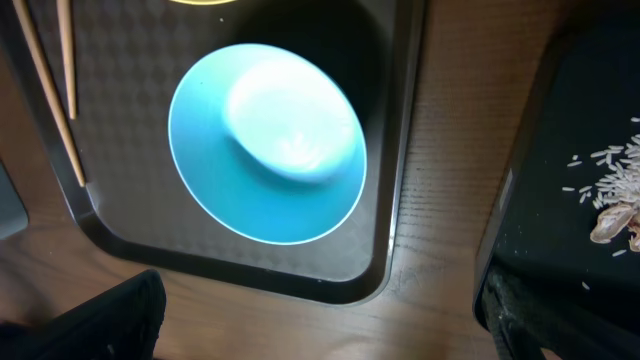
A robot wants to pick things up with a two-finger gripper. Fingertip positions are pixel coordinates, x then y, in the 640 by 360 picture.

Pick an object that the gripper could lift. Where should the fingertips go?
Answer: [[294, 180], [361, 225]]

